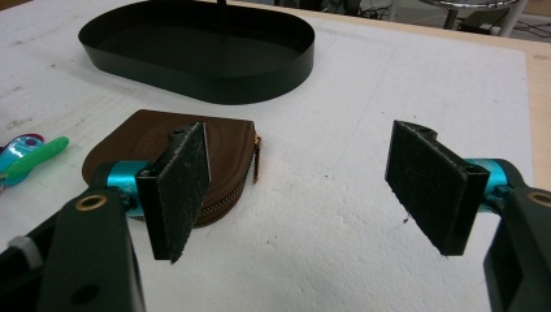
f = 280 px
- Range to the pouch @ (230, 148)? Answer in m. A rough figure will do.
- 0.19m.
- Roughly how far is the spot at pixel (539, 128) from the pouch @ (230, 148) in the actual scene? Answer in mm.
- 238mm.
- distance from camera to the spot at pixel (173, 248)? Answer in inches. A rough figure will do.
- 3in.
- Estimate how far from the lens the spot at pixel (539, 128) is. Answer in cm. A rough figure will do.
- 22cm.
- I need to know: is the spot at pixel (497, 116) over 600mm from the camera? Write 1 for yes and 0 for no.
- 0
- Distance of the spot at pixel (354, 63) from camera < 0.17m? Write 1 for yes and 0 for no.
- 0
